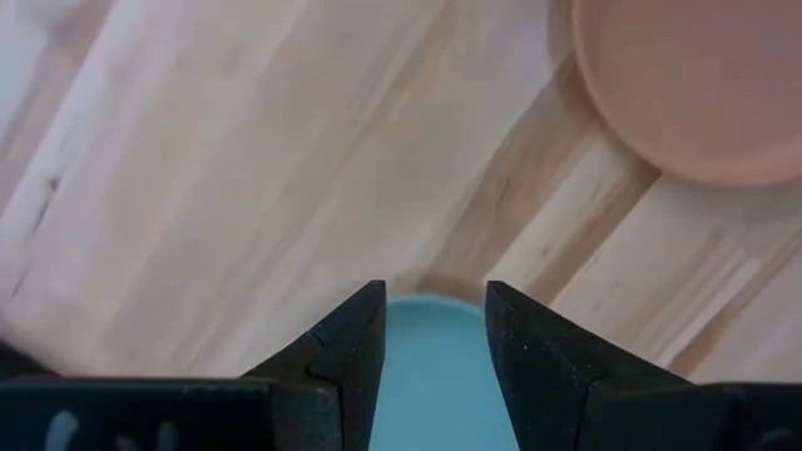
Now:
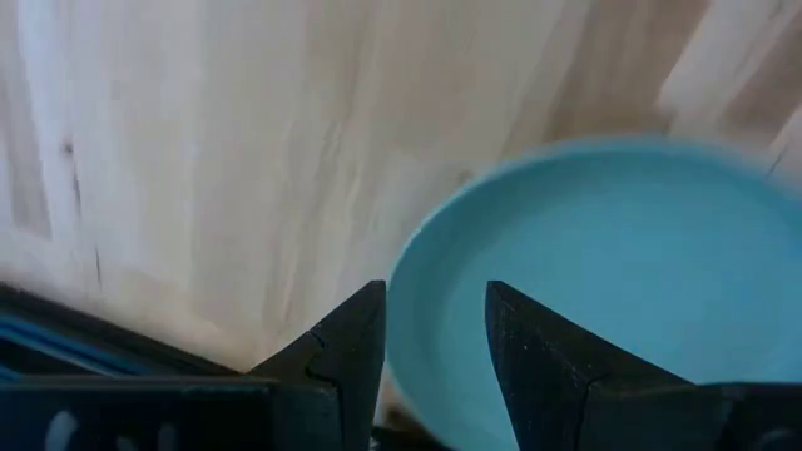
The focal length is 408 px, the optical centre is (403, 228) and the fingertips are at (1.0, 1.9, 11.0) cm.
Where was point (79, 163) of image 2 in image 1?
[57, 197]
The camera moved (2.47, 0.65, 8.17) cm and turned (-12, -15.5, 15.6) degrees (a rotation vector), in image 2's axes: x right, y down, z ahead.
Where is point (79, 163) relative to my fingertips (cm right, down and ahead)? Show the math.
Match in image 1: (57, 197)
Lens distortion: small
Corrected for the turn = (57, 197) rotated by (12, 15.5, -15.6) degrees = (204, 190)
Parallax in x = 204 - 79 = 125 px
Pixels from centre = 204 - 403 = -199 px
Depth = (focal length * move right - pixels from centre * move ahead) / parallax = (408 * 2.47 - (-199) * 8.17) / 125 = (1007.76 - (-1625.83)) / 125 = 2633.59 / 125 = 21.1 cm
Right of the camera ≈ -17.0 cm
Down from the camera ≈ -3.4 cm
From the fingertips = (right, down, depth) - fingertips = (-17.0, -3.4, 21.1) - (1.0, 1.9, 11.0) = (-18.0, -5.3, 10.1) cm
Would the fingertips close on that exact spot? no
